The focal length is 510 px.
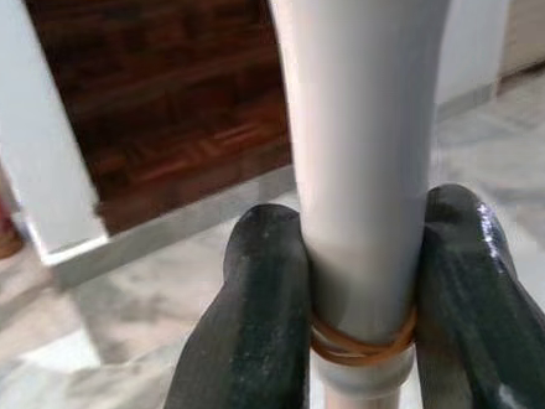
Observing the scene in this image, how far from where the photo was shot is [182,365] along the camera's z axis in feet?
0.240

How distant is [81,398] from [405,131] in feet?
3.472

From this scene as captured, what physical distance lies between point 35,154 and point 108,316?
14.79 inches

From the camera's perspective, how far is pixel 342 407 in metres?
0.109

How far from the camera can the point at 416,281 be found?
85 millimetres

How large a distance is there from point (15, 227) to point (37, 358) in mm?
441

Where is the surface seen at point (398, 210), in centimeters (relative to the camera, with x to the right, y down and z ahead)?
(1.9, 0.1, 7.4)

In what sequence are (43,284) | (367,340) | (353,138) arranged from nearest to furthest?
(353,138) < (367,340) < (43,284)

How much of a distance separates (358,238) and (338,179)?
0.42 inches

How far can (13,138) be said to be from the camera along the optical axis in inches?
40.50

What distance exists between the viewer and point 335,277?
0.081m

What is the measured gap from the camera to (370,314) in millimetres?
84

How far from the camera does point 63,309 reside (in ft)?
3.919

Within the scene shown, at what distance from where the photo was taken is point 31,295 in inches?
49.17

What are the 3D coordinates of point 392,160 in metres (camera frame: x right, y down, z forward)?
(0.017, -0.006, 0.069)

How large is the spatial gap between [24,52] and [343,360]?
103.7cm

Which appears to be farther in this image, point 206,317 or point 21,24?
point 21,24

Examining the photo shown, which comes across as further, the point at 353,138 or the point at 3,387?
the point at 3,387

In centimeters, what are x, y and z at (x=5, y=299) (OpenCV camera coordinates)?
(-62.1, 22.2, 125.4)

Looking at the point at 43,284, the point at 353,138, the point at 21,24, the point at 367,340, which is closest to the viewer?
the point at 353,138

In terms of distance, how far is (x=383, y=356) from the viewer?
9.1 centimetres

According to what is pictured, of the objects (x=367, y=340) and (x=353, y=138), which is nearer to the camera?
(x=353, y=138)

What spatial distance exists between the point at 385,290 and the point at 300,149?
0.028 metres
